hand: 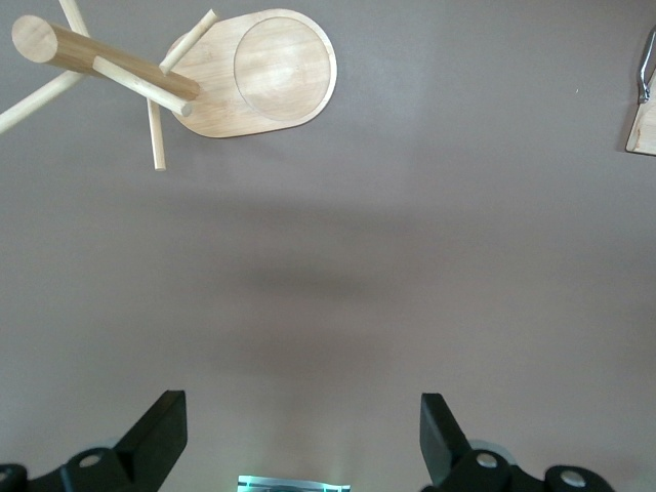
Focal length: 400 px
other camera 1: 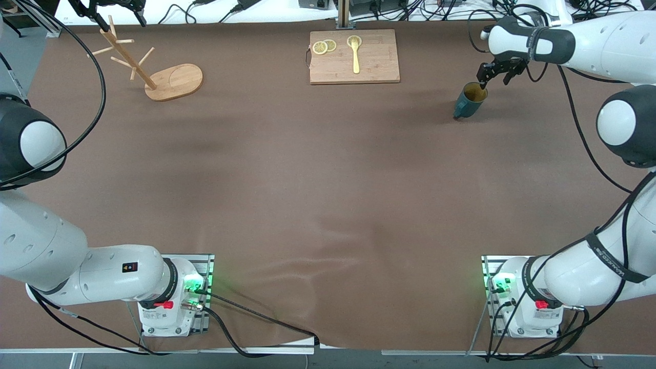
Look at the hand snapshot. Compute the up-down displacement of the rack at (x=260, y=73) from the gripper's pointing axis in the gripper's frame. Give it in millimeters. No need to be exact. up by 252
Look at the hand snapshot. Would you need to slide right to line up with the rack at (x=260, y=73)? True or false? false
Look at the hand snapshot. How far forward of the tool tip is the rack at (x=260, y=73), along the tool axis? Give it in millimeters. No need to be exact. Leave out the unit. 350
